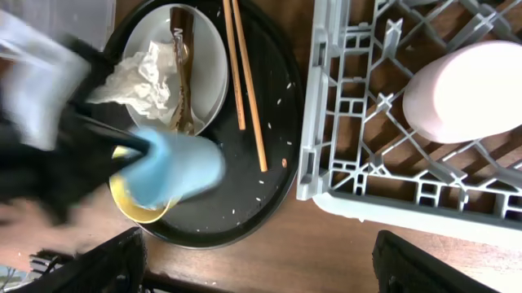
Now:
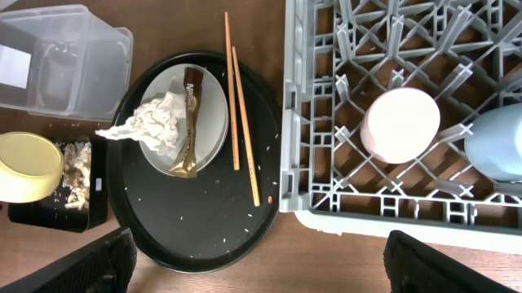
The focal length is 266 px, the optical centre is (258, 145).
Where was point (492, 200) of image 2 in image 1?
out of view
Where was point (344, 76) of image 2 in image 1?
[400, 22]
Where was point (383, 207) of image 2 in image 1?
[420, 194]
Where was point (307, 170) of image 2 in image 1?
[329, 144]
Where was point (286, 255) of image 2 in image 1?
[296, 236]
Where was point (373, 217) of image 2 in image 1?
[406, 206]
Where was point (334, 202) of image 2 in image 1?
[359, 184]
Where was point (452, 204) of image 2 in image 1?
[511, 198]
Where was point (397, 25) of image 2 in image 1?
out of view
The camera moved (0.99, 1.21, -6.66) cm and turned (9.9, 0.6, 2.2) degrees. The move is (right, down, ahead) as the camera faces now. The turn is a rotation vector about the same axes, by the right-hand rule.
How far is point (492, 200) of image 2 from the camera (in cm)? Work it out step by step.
Same point in image 1: out of view, so can't triangulate
Estimated depth ≈ 28.2 cm
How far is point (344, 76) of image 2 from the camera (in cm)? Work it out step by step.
Same point in image 1: (400, 22)
Lens distortion: small
Without the rotation = (400, 22) rotated by (-9.9, -0.6, -2.2) degrees = (384, 70)
Shift in x = 384 − 344 = 40 px
Pixels from centre = 384 − 258 = 126 px
Depth = (focal length × move right − pixels from centre × move ahead) / shift = (266 × 0.99 − 126 × (-6.66)) / 40 = (263.34 − (-839.16)) / 40 = 1102.5 / 40 = 27.6 cm
